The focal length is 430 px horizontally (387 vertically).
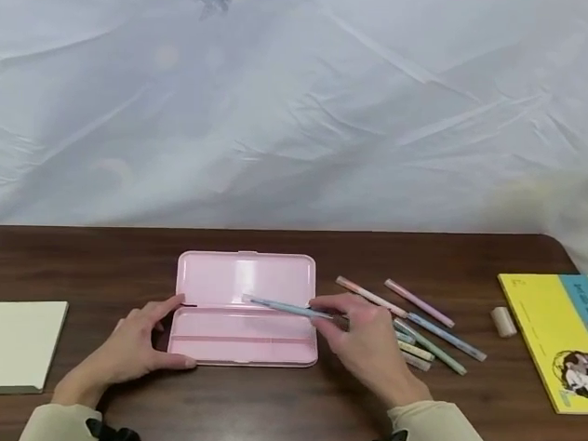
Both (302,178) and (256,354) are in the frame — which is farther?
(302,178)

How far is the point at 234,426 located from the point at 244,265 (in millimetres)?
236

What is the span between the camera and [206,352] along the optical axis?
54.9cm

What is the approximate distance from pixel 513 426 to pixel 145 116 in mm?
630

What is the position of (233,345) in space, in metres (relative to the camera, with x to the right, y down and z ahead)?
(-0.081, 0.187, 0.562)

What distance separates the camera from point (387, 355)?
0.46 metres

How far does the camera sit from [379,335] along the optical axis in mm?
463

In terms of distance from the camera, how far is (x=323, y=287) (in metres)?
0.65

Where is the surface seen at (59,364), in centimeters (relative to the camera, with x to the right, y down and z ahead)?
(-31.1, 21.2, 53.5)

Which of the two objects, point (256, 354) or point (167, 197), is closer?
point (256, 354)

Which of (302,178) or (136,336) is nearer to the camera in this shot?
(136,336)

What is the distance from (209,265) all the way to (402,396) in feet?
1.05

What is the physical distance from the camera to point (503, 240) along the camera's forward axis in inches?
31.75

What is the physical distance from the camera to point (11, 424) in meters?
0.47

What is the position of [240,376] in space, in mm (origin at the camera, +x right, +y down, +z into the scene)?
(-71, 230, 549)

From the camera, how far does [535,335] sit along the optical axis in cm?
62.9

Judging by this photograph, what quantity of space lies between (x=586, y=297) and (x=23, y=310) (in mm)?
842

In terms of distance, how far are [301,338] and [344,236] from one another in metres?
0.26

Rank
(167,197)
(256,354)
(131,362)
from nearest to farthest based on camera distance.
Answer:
(131,362) → (256,354) → (167,197)

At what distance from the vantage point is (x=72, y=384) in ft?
1.46

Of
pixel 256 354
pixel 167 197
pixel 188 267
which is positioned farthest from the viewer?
pixel 167 197

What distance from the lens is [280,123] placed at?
1.794ft

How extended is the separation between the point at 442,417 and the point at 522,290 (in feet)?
1.14
